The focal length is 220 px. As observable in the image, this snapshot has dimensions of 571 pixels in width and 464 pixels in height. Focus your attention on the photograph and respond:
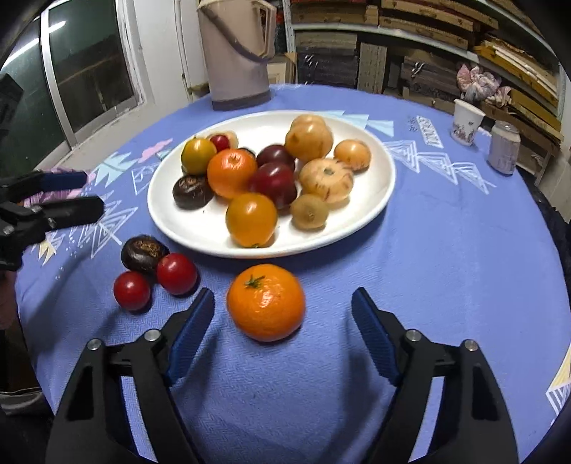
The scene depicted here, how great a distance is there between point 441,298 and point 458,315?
0.021 metres

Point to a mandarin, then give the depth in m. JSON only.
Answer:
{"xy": [266, 302], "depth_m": 0.108}

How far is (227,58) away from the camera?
358mm

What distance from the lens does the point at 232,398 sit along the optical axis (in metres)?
0.103

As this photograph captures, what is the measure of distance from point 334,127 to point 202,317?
0.272 metres

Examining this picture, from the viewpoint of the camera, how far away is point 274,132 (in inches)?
11.51

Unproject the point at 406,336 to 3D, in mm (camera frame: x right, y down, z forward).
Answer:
(47, 39, 68)

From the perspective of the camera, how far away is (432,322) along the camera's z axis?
0.119m

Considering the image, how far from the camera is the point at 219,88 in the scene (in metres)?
0.424

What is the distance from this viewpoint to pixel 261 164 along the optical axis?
0.198 metres

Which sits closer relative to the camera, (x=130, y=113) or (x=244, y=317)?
(x=244, y=317)

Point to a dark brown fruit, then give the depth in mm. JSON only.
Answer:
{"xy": [143, 252], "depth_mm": 145}

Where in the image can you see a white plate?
(378, 193)

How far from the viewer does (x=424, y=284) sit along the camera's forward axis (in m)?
0.140

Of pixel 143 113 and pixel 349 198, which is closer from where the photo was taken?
pixel 349 198

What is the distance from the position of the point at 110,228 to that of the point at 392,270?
0.307 m

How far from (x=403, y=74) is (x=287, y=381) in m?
1.437

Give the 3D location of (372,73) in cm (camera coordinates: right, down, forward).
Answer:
(54.5, -97.2, 96.9)

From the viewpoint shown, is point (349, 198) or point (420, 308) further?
point (349, 198)

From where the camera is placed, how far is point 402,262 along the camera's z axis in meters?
0.156
